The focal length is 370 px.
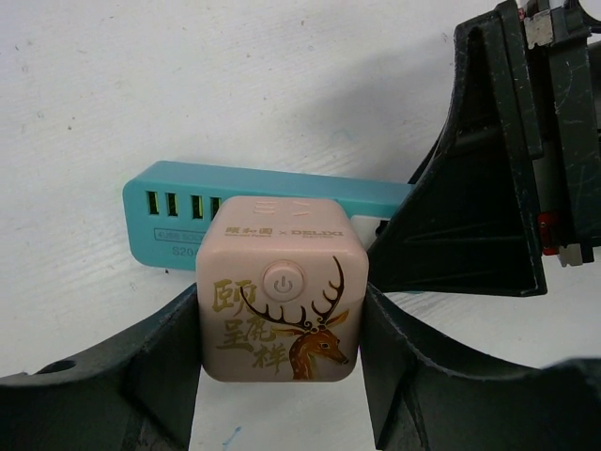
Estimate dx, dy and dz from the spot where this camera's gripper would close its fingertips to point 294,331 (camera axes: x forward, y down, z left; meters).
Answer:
(-0.030, 0.009, -0.004)

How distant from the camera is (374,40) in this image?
0.250 meters

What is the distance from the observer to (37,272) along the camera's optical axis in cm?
20.7

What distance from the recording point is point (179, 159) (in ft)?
0.737

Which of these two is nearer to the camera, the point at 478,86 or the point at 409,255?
the point at 478,86

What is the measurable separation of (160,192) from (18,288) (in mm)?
118

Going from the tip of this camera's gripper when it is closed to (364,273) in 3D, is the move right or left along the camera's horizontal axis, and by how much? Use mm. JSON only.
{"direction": "right", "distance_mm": 27}

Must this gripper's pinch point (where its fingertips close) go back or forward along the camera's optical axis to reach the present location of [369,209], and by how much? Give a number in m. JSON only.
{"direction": "forward", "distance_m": 0.020}

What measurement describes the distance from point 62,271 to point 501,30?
240mm

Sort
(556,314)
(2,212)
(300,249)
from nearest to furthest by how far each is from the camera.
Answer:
(300,249), (2,212), (556,314)

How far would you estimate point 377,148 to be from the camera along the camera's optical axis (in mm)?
241

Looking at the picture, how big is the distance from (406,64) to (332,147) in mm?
81

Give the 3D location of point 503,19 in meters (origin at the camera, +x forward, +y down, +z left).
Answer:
(0.114, -0.066, -0.062)

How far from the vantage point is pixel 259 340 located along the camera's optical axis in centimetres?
11.9

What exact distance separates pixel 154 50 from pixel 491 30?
0.656 ft

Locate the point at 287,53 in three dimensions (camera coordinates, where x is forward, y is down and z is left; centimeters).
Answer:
(24.2, -11.6, 1.2)

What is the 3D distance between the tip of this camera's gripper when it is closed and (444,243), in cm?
7.2

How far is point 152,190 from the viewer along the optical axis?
6.38 inches

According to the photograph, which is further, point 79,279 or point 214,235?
point 79,279

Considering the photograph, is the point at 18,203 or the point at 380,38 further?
the point at 380,38

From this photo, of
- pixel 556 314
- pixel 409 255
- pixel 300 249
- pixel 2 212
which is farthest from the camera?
pixel 556 314

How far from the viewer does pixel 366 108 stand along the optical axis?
24.4 cm

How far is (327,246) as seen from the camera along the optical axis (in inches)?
4.50

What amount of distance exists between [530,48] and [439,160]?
4.7cm

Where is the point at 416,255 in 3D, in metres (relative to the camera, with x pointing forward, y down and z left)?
(0.169, 0.012, -0.051)

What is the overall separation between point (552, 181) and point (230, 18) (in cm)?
21.4

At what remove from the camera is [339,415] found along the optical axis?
0.716ft
